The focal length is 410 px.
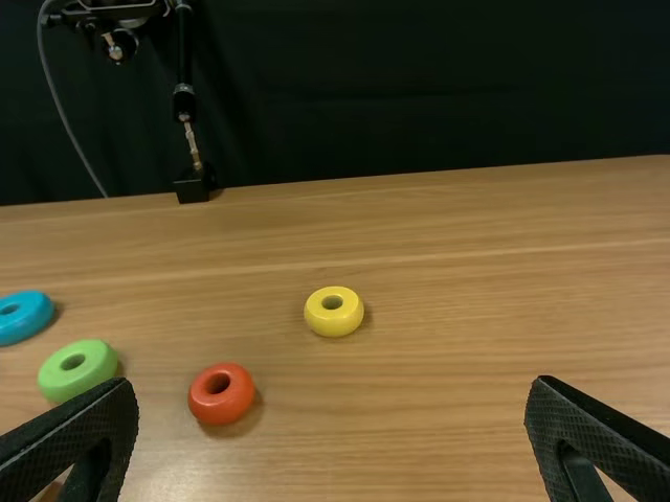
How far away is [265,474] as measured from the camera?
0.237 metres

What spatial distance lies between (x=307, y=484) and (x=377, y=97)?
57.2 cm

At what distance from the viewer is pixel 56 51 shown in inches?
24.58

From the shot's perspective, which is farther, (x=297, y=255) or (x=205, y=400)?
(x=297, y=255)

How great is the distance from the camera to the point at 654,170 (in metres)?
0.534

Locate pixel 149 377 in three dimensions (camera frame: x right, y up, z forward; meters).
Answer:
(-0.138, -0.096, 0.311)

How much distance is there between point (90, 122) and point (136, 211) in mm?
228

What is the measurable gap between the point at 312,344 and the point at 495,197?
1.070ft

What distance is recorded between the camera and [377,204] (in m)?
0.527

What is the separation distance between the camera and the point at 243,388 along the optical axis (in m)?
0.268

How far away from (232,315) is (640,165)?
0.574 m

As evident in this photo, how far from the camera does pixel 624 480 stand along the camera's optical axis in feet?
0.208

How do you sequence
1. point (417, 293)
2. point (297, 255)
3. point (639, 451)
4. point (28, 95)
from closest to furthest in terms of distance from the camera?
1. point (639, 451)
2. point (417, 293)
3. point (297, 255)
4. point (28, 95)

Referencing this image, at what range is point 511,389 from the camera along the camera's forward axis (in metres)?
0.269

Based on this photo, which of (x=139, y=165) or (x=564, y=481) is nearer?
(x=564, y=481)

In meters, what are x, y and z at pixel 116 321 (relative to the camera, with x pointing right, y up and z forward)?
(-0.195, -0.064, 0.373)

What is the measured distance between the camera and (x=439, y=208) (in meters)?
0.499

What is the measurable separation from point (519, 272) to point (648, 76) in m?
0.478

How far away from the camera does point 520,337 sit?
0.307 metres

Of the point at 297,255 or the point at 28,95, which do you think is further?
the point at 28,95

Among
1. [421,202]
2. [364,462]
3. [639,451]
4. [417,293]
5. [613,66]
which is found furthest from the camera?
[613,66]

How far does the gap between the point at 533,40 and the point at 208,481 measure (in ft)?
2.242

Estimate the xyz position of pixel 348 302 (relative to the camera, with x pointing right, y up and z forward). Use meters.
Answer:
(0.016, -0.040, 0.330)
